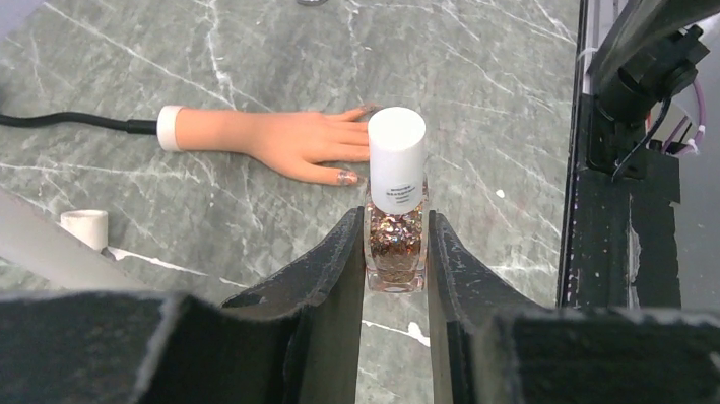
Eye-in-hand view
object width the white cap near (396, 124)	1.5 cm
